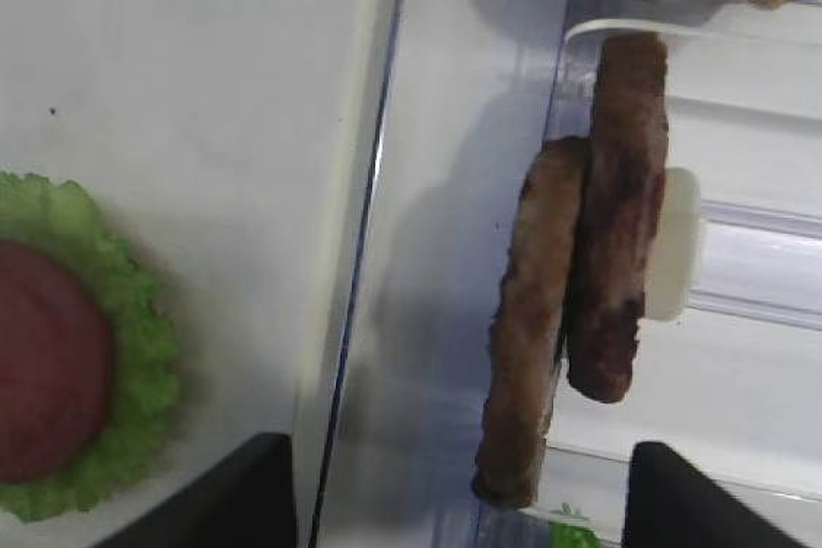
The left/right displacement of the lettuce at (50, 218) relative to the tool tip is 13cm left.
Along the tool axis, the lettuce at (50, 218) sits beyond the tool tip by 13cm.
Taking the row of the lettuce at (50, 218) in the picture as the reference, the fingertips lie below it.
